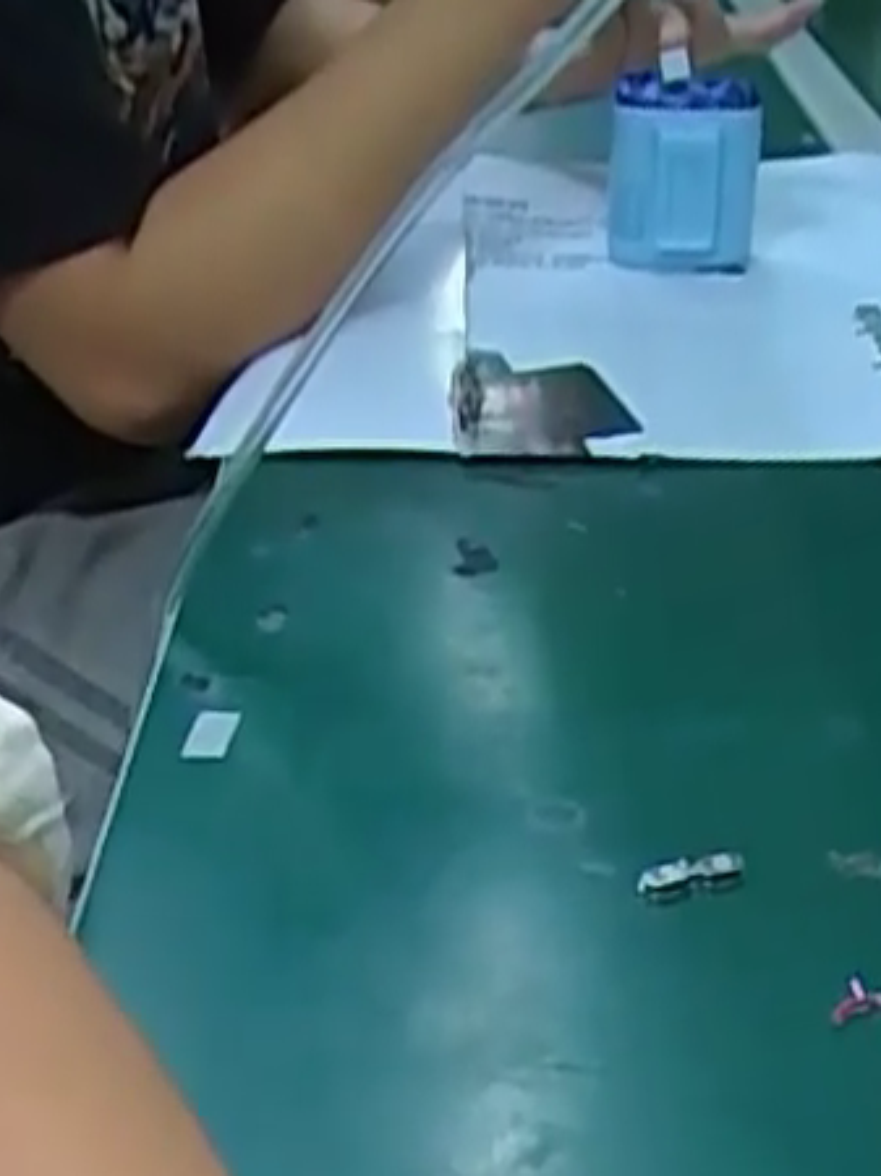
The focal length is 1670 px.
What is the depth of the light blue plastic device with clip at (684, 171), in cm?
74.9
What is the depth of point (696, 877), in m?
0.391
